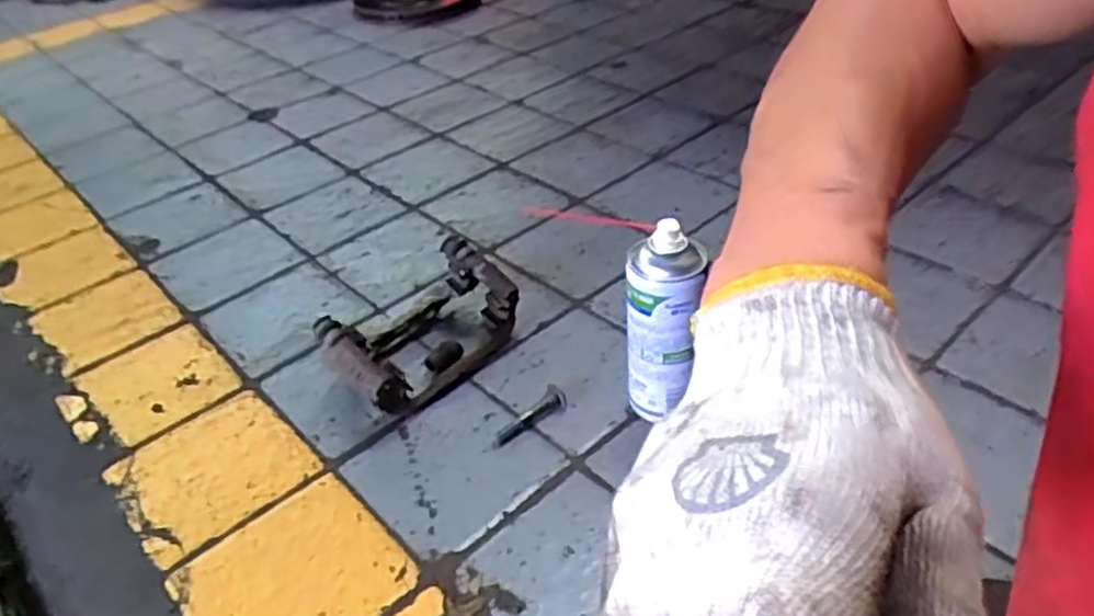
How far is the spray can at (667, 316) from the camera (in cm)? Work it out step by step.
Edges: (674, 217), (641, 418)
True span: about 17.1 cm
Span in pixels = sqrt((674 - 641)^2 + (418 - 217)^2) = 204 px
Focal length: about 770 px
Depth = focal length * true span / span in pixels = 770 * 17.1 / 204 = 64.5 cm
